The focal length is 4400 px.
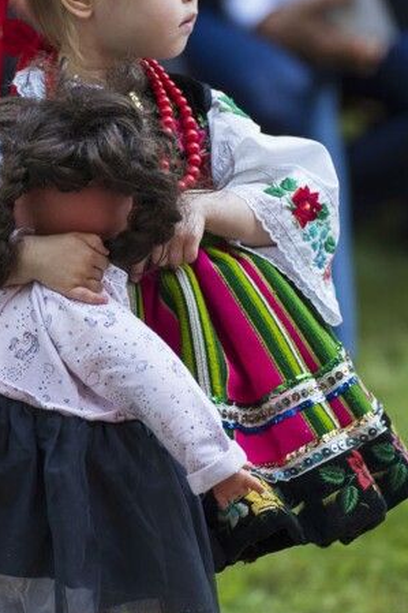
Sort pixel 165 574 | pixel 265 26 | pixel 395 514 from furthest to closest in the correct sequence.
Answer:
pixel 265 26
pixel 395 514
pixel 165 574

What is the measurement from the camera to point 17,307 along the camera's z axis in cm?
467

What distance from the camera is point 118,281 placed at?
188 inches

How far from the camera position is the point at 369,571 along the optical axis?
785 cm

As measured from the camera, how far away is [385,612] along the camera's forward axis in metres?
7.41

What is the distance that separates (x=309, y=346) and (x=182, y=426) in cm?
42

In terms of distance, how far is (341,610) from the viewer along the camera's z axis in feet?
24.4

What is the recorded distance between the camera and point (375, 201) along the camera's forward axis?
1174 cm

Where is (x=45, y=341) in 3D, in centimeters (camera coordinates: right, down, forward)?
(-17, 4, 461)

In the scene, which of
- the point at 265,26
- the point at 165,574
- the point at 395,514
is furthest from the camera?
the point at 265,26

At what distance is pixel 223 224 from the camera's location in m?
4.93

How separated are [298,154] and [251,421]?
36 centimetres

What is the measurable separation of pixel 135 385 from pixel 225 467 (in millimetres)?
130

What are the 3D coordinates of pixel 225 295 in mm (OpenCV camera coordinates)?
(24, -12, 4887)

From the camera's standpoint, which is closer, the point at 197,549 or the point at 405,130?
the point at 197,549

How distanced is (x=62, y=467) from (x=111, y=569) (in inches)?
4.9

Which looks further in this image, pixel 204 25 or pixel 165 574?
pixel 204 25

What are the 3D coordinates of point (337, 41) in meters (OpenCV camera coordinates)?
(0.32, -0.63, 10.45)

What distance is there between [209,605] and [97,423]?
227 mm

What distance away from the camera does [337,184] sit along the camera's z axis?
16.7ft

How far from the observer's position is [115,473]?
15.1 ft

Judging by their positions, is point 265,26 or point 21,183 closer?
point 21,183

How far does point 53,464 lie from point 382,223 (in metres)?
10.3
